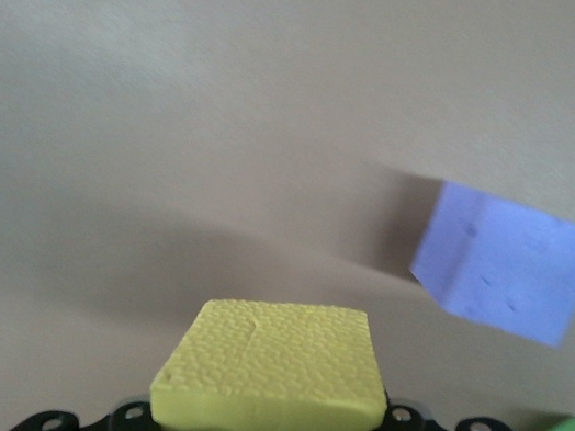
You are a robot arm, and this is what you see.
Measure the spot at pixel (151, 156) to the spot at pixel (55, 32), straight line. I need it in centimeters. About 8.4 cm.
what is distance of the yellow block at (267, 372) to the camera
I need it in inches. The yellow block at (267, 372) sits about 4.5 in away.
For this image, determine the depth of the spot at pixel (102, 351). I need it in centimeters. 27.6 cm.
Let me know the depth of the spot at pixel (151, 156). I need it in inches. 9.9 in from the camera.
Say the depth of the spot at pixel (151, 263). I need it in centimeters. The depth is 26.3 cm.
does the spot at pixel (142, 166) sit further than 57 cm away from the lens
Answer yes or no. No
